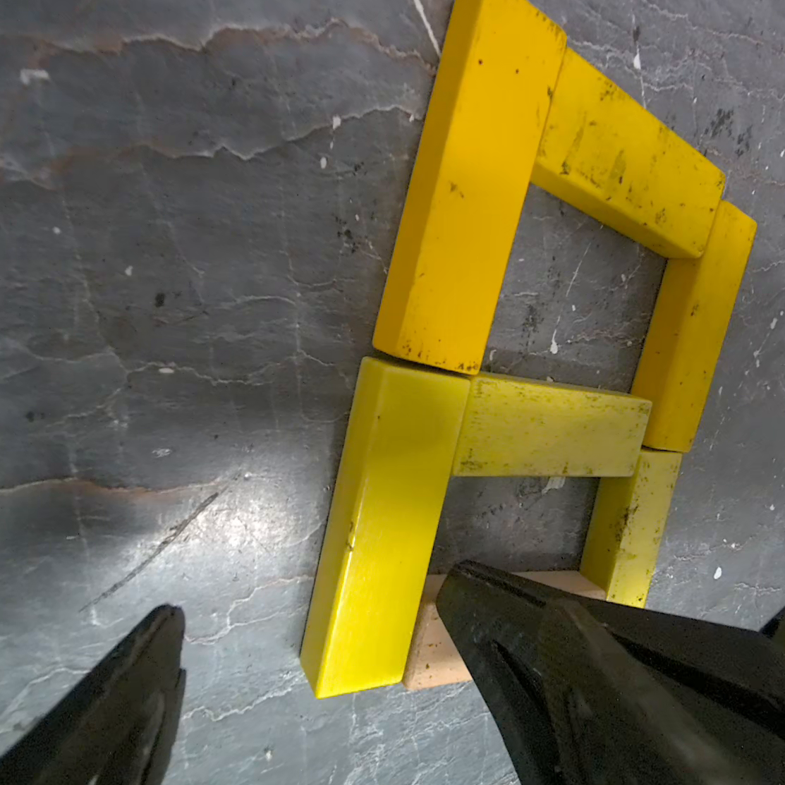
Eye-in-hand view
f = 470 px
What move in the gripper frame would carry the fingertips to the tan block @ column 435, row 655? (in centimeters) Right by 2.3 cm, down by 5.5 cm, forward by 3.3 cm
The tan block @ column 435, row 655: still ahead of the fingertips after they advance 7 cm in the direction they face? No
